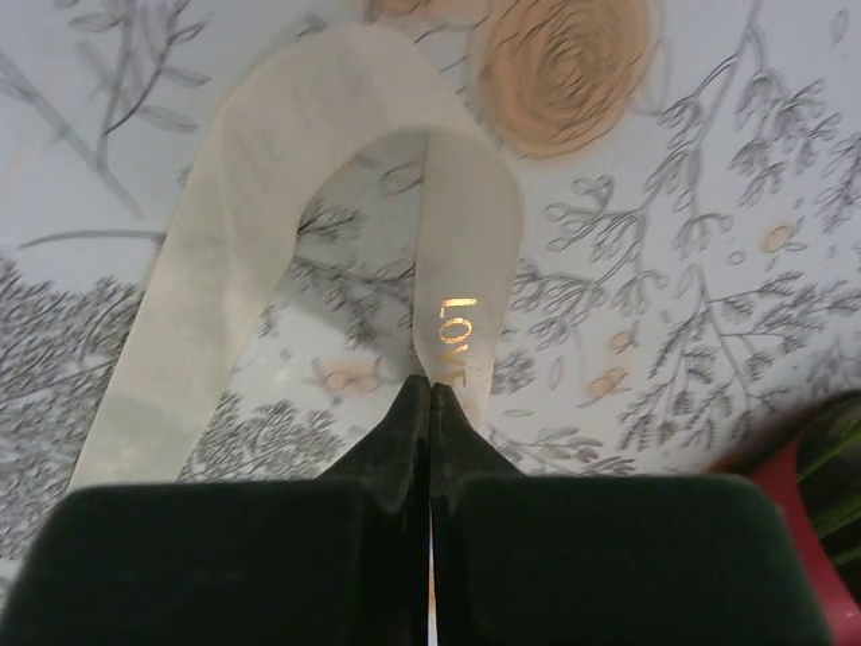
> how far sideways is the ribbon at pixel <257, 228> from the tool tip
0.036 metres to the left
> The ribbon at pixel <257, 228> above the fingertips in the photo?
yes
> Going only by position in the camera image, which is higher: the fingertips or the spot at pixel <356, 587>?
the fingertips
